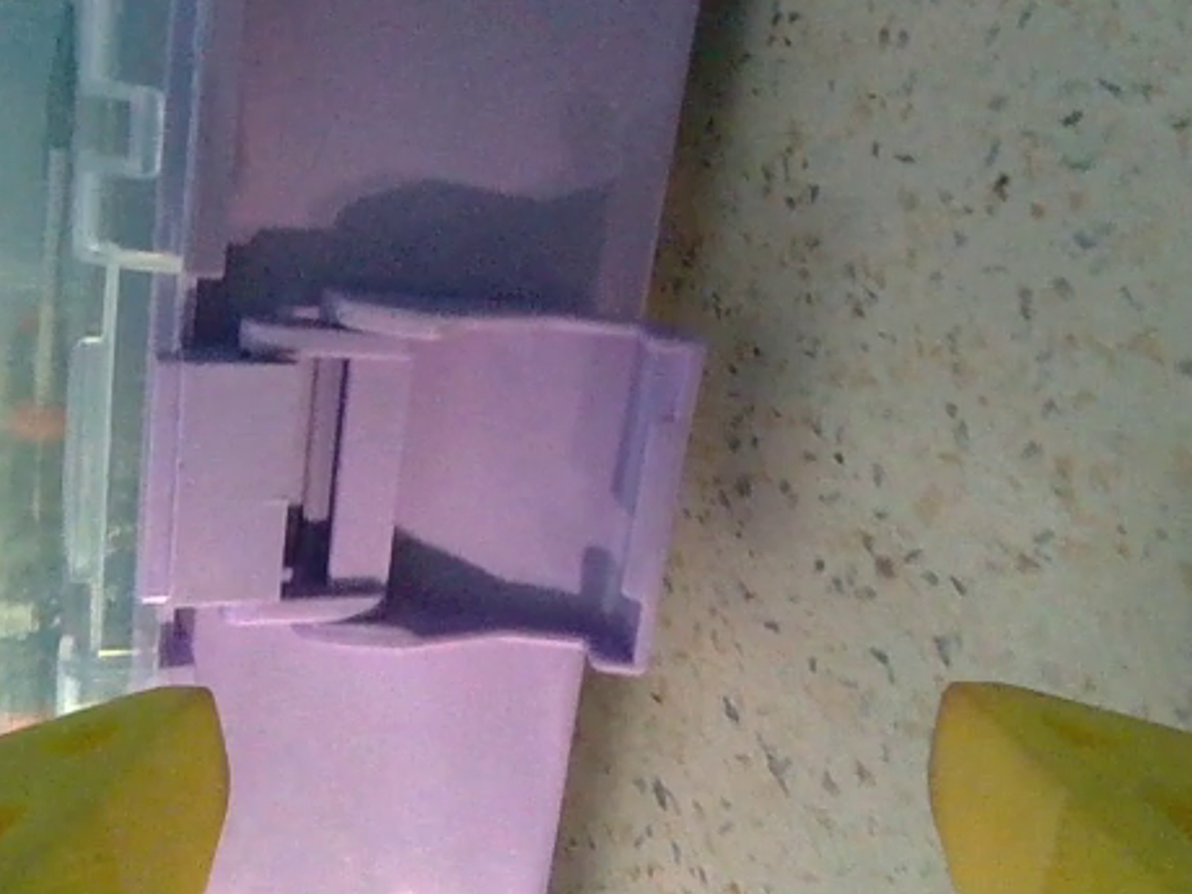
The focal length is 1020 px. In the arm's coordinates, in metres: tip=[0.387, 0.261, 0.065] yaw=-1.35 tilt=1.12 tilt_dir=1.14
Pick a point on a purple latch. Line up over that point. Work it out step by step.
Purple latch: at (431, 480)
Spot straight below the gripper: (965, 673)
Offset right in the image ≈ -0.041 m
Offset up in the image ≈ 0.024 m
Image right, in the arm's axes = (cos(yaw), sin(yaw)) = (cos(-1.35), sin(-1.35)) = (0.219, -0.976)
Image up, in the arm's axes = (-sin(yaw), cos(yaw)) = (0.976, 0.219)
Move = offset right × image right + offset up × image up = -0.041 × (0.219, -0.976) + 0.024 × (0.976, 0.219) = (0.014, 0.045) m
Goal = tip + move = (0.387, 0.261) + (0.014, 0.045) = (0.401, 0.306) m
Length of the move = √(0.014² + 0.045²) = 0.047 m
Lined up before moving (within 0.02 m)? 0.047 ≥ 0.02, so no
